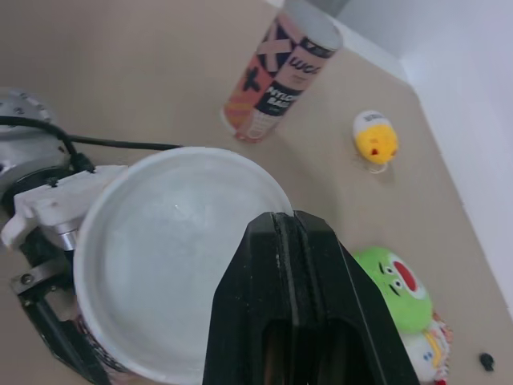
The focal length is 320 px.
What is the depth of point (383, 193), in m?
0.483
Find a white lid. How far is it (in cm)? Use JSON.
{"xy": [161, 234], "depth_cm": 10.5}
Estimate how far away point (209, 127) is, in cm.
37.3
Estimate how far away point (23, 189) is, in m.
0.199
